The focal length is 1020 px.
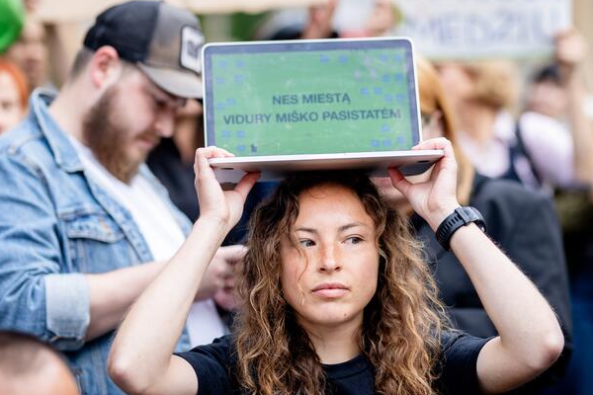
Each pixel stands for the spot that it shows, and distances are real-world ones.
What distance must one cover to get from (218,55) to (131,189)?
899 millimetres

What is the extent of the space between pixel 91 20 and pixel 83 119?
1047mm

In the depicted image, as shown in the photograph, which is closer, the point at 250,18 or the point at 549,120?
the point at 549,120

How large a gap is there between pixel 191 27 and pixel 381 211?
42.5 inches

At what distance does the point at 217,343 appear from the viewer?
109 inches

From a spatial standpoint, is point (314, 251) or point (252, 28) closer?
point (314, 251)

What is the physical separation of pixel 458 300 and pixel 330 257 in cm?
92

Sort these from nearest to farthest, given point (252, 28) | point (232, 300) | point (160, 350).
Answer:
point (160, 350)
point (232, 300)
point (252, 28)

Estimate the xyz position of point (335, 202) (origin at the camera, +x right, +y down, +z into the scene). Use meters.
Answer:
(0.10, 0.01, 2.73)

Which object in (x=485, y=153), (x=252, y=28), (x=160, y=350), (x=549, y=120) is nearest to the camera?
(x=160, y=350)

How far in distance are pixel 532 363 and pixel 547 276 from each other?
3.24 feet

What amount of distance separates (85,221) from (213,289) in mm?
440

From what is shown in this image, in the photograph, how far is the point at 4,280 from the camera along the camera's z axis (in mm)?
2858

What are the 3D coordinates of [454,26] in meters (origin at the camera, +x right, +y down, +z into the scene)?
(0.81, -0.88, 5.22)

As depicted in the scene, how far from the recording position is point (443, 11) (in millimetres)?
5234

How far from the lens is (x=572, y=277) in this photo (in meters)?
5.74

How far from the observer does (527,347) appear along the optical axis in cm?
248

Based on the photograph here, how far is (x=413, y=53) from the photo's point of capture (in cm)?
269

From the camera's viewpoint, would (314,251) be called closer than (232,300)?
Yes

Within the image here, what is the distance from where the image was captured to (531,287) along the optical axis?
2.55 metres

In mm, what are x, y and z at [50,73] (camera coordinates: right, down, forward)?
(-1164, -588, 4861)

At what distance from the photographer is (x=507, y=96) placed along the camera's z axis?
5.17m

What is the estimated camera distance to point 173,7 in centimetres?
347
